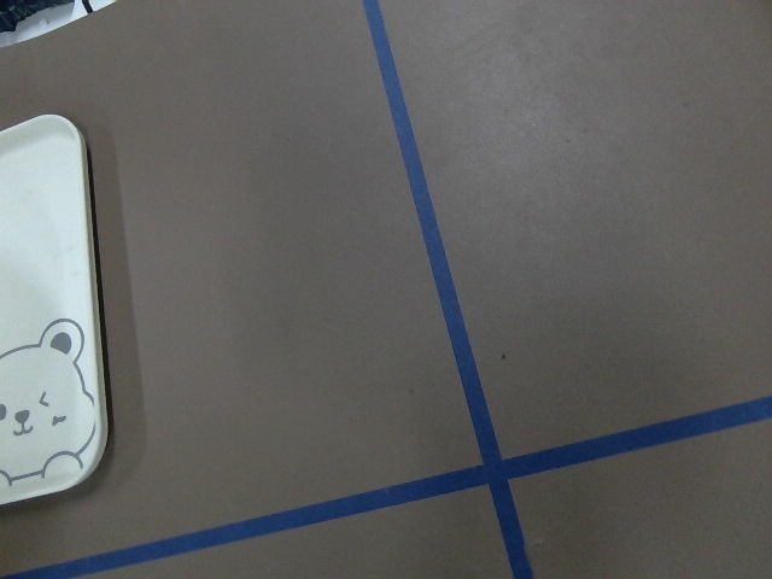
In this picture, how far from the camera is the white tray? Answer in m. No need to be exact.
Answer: about 0.36 m
